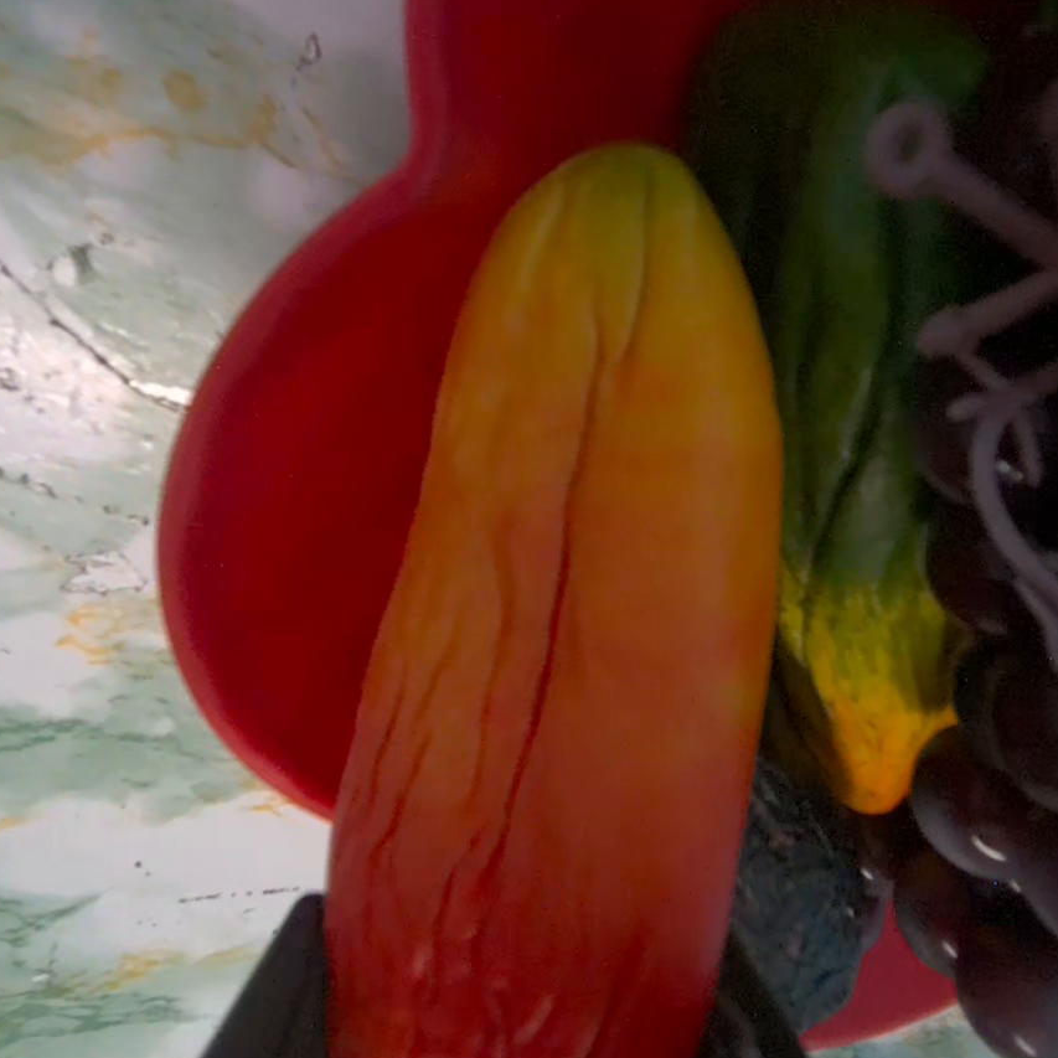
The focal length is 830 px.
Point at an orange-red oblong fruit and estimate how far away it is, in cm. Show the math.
Location: (558, 721)
Opposite edges: (370, 664), (757, 728)
Span in pixels = sqrt((757 - 370)**2 + (728 - 664)**2) = 392 px
Actual span ~ 3.7 cm
Depth = focal length * actual span / span in pixels = 830 * 3.7 / 392 = 7.8 cm
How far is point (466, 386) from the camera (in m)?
0.08
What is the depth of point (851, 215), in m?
0.09
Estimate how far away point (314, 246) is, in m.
0.07
